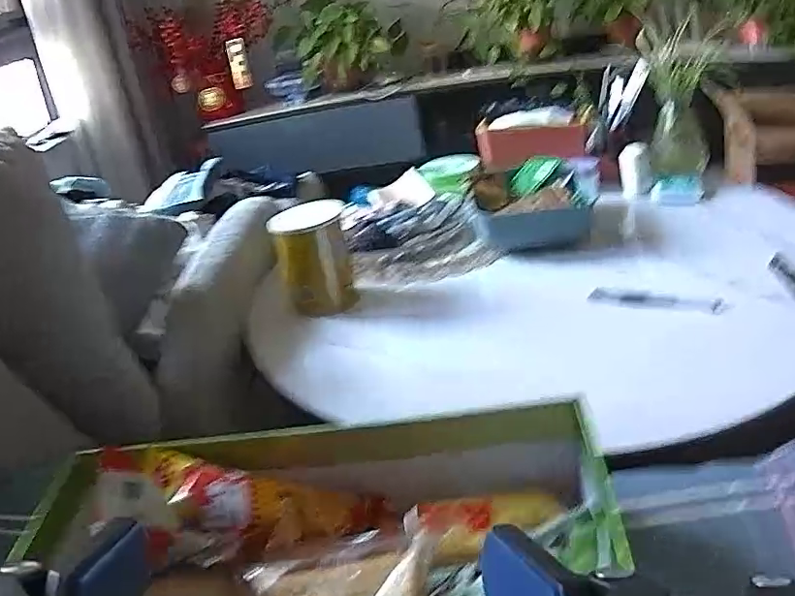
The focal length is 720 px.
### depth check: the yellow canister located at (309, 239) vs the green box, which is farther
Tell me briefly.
Looks like the yellow canister.

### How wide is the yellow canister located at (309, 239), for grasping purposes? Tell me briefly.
7.6 cm wide.

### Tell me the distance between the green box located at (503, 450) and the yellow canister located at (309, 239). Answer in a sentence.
That's roughly 46.2 cm.

